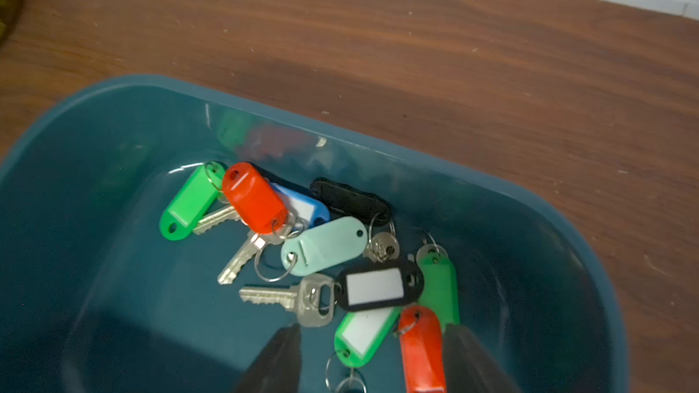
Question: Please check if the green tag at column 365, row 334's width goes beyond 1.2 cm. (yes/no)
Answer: Yes.

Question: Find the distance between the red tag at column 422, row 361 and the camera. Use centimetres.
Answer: Roughly 15.3 cm.

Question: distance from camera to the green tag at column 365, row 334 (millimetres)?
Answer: Roughly 161 mm.

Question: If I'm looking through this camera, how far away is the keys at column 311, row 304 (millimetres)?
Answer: Roughly 169 mm.

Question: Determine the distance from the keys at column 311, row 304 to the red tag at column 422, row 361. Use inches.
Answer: Roughly 2.6 in.

